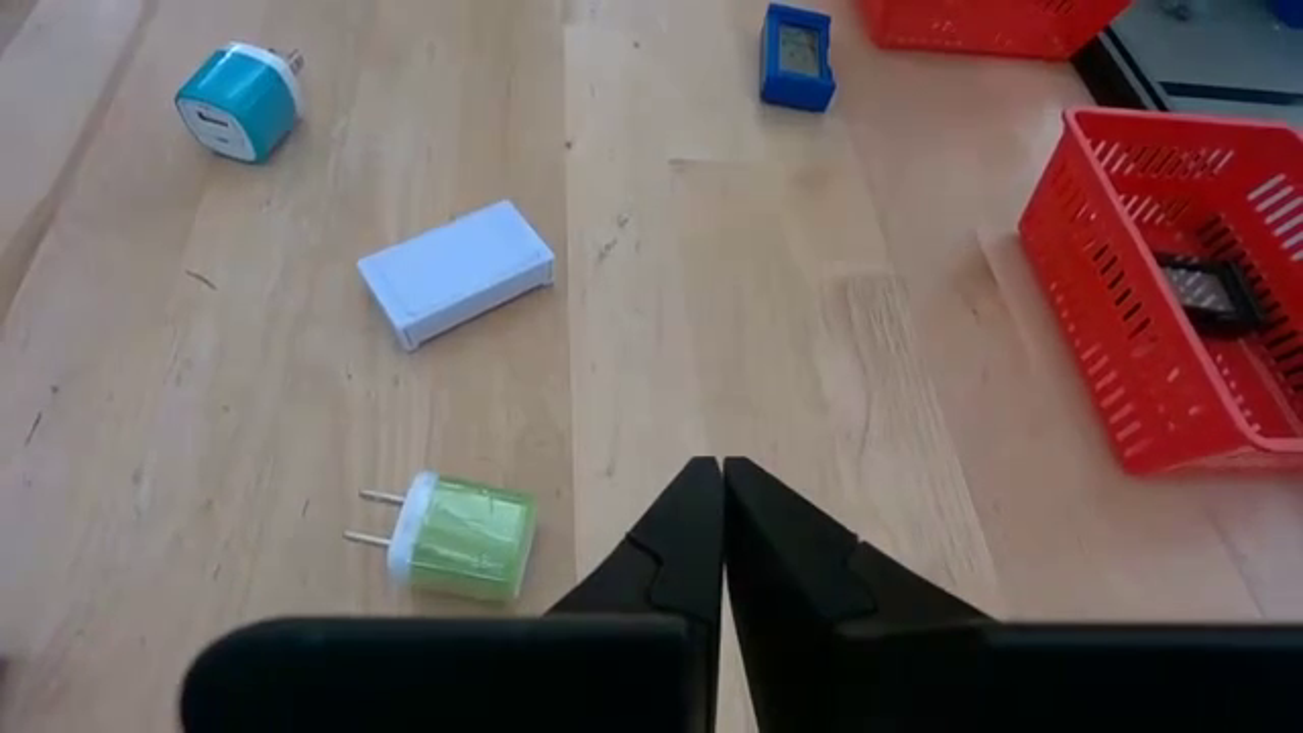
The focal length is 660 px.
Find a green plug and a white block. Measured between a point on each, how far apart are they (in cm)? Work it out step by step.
Green plug: at (465, 538), depth ≈ 17.6 cm
White block: at (455, 271), depth ≈ 23.5 cm
Gap in the image plane ≈ 8.2 cm
Depth gap = 23.5 - 17.6 = 5.9 cm
Total distance = √(gap in the image plane² + depth gap²) = √(8.2² + 5.9²) = 10.1 cm
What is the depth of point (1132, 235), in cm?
23.3
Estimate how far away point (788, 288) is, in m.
0.273
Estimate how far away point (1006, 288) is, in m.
0.290
